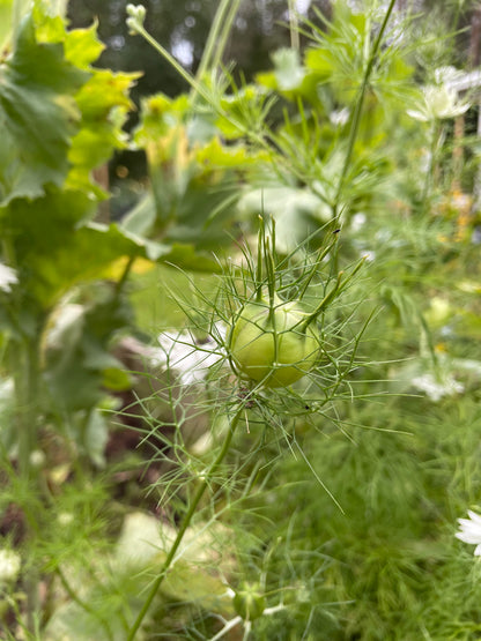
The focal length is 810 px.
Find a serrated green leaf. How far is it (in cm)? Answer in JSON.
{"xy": [98, 125], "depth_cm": 42.4}
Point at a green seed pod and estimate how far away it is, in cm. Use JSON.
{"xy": [273, 343], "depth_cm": 23.5}
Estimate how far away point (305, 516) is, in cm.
40.6
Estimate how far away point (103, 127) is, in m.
0.425
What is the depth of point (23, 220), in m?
0.403
